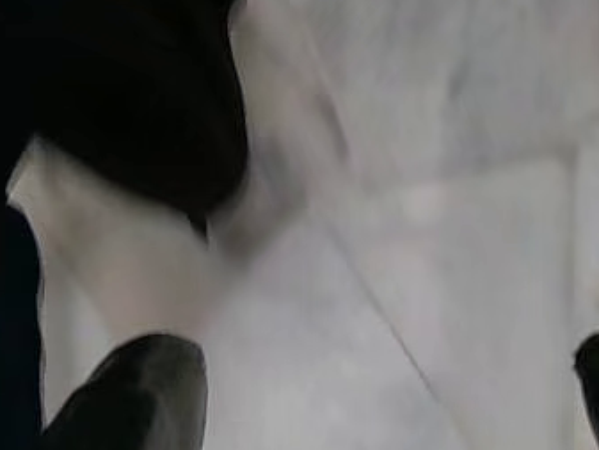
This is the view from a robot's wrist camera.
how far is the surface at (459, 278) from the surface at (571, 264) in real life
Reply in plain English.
The surface at (571, 264) and the surface at (459, 278) are 0.10 meters apart.

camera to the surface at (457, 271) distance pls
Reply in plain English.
The surface at (457, 271) lies at roughly 0.64 meters from the camera.

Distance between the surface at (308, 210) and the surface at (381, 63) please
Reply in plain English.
The actual distance between the surface at (308, 210) and the surface at (381, 63) is close to 0.15 meters.

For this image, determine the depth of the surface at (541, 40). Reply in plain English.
The camera is separated from the surface at (541, 40) by 0.66 meters.

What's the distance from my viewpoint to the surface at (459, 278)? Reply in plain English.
The surface at (459, 278) lies at roughly 0.64 meters from the camera.

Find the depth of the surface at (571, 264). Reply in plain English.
The surface at (571, 264) has a depth from the camera of 0.62 meters.

